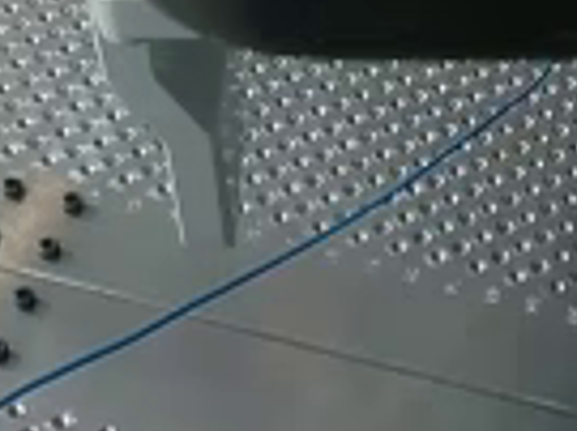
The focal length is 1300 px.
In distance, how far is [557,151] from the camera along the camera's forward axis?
68.8 cm

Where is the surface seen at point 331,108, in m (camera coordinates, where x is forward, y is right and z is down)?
(0.694, 0.023, -0.057)

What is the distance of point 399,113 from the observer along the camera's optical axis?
0.70m

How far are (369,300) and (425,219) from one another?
0.06 metres

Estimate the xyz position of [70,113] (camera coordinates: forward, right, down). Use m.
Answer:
(0.675, -0.112, -0.053)

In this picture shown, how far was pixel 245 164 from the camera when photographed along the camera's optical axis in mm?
660

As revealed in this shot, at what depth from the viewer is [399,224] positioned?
0.65 metres

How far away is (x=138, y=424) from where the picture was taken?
0.56 metres

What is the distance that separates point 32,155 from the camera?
65.3 cm

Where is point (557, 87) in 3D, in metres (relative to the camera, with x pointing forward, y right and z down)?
(0.723, 0.152, -0.072)

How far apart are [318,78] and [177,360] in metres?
0.20

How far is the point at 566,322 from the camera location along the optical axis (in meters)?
0.61

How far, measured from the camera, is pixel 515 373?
0.59 m

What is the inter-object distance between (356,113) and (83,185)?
0.498 feet

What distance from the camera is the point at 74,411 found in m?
0.56
